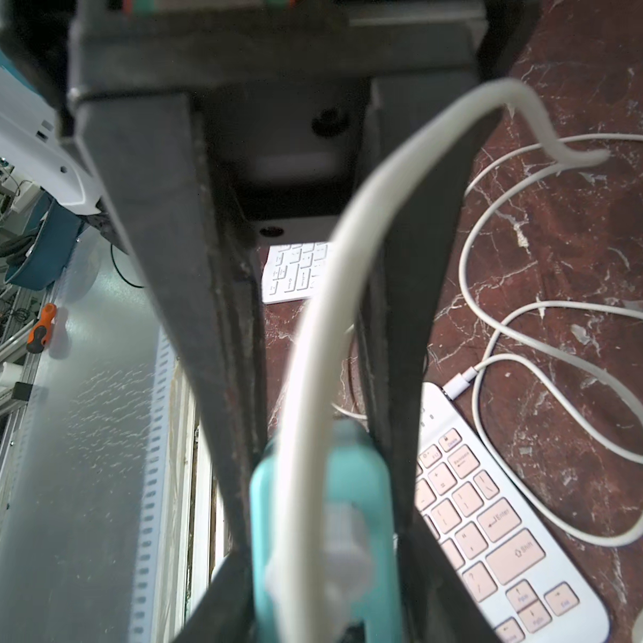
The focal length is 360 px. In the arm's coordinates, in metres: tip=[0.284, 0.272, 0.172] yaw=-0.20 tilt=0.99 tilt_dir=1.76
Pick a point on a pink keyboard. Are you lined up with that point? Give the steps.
Pink keyboard: pixel (536, 599)
Where the gripper would land, going straight down: (465, 506)
Gap right in the picture ≈ 0.031 m
Gap up in the picture ≈ -0.040 m
Picture right, in the arm's axes = (cos(yaw), sin(yaw)) = (cos(-0.20), sin(-0.20)) = (0.980, -0.199)
Picture up, in the arm's axes = (-sin(yaw), cos(yaw)) = (0.199, 0.980)
Move = gap right × picture right + gap up × picture up = 0.031 × (0.980, -0.199) + (-0.040) × (0.199, 0.980) = (0.022, -0.045) m
New position = tip + move = (0.284, 0.272) + (0.022, -0.045) = (0.306, 0.227) m
Length of the move = √(0.022² + (-0.045)²) = 0.050 m
Lined up (within 0.02 m)? 0.050 ≥ 0.02, so no
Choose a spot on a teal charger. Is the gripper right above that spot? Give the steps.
Teal charger: pixel (357, 470)
Where the gripper would land, going straight down: (465, 506)
Gap right in the picture ≈ 0.022 m, ignoring height (the point only appears left of the landing spot because of the viewpoint)
Gap up in the picture ≈ 0.009 m
Picture right, in the arm's axes = (cos(yaw), sin(yaw)) = (cos(-0.20), sin(-0.20)) = (0.980, -0.199)
Picture up, in the arm's axes = (-sin(yaw), cos(yaw)) = (0.199, 0.980)
Move = gap right × picture right + gap up × picture up = 0.022 × (0.980, -0.199) + 0.009 × (0.199, 0.980) = (0.023, 0.004) m
New position = tip + move = (0.284, 0.272) + (0.023, 0.004) = (0.307, 0.276) m
Length of the move = √(0.023² + 0.004²) = 0.023 m
Lined up (within 0.02 m)? 0.023 ≥ 0.02, so no
